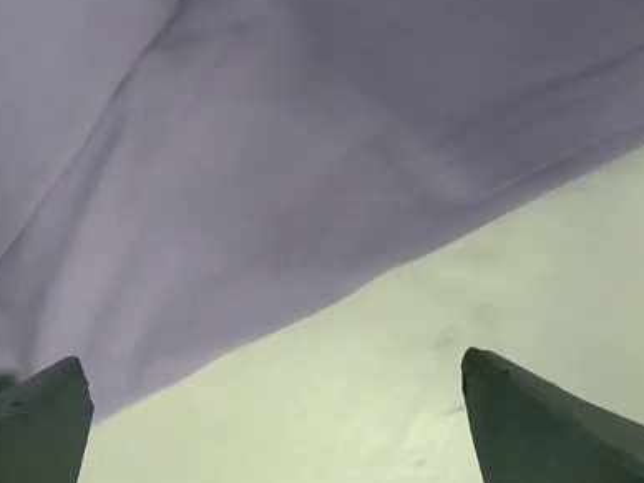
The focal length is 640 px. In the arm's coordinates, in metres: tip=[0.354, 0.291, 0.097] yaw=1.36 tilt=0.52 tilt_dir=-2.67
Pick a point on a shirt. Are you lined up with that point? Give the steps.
Shirt: pixel (297, 82)
Going straight down, the gripper lands at: (368, 219)
Gap right in the picture ≈ -0.027 m
Gap up in the picture ≈ 0.046 m
Picture right, in the arm's axes = (cos(yaw), sin(yaw)) = (cos(1.36), sin(1.36)) = (0.209, 0.978)
Picture up, in the arm's axes = (-sin(yaw), cos(yaw)) = (-0.978, 0.209)
Move = gap right × picture right + gap up × picture up = -0.027 × (0.209, 0.978) + 0.046 × (-0.978, 0.209) = (-0.051, -0.017) m
Goal = tip + move = (0.354, 0.291) + (-0.051, -0.017) = (0.303, 0.274) m
Length of the move = √((-0.051)² + (-0.017)²) = 0.054 m
Lined up (within 0.02 m)? 0.054 ≥ 0.02, so no
